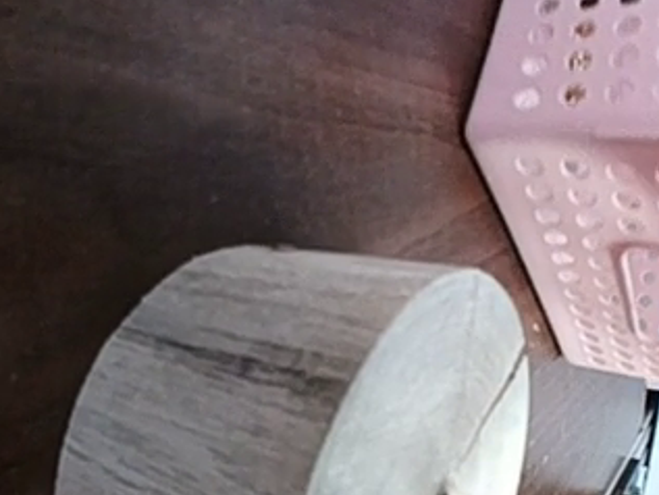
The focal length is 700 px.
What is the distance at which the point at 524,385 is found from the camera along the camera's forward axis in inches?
5.92

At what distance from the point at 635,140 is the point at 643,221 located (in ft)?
0.13

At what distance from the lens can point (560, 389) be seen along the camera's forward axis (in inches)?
14.55

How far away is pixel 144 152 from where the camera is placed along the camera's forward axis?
4.78 inches

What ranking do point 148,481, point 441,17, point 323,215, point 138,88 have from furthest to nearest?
point 441,17 → point 323,215 → point 138,88 → point 148,481

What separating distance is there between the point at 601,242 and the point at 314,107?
0.14 metres

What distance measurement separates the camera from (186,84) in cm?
12.8

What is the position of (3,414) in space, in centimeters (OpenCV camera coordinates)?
(-5.1, 2.7, 10.1)

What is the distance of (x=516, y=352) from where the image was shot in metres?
0.14

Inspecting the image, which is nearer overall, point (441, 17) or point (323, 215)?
point (323, 215)

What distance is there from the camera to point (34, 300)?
0.342 feet

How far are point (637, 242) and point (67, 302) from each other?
198 millimetres

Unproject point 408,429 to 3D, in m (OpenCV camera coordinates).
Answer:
(0.012, 0.028, 0.105)

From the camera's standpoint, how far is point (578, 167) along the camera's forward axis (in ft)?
0.71

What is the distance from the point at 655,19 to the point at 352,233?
5.11 inches

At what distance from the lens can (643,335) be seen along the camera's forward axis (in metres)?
0.29

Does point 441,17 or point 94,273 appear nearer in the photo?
point 94,273

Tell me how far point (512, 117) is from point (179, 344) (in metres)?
0.15

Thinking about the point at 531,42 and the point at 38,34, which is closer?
the point at 38,34

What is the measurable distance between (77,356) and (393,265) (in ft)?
0.18

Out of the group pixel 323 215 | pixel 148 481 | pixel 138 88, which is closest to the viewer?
pixel 148 481

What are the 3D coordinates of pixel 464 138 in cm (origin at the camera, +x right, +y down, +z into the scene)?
(4.6, -3.7, 23.4)

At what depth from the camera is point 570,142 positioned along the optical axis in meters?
0.21
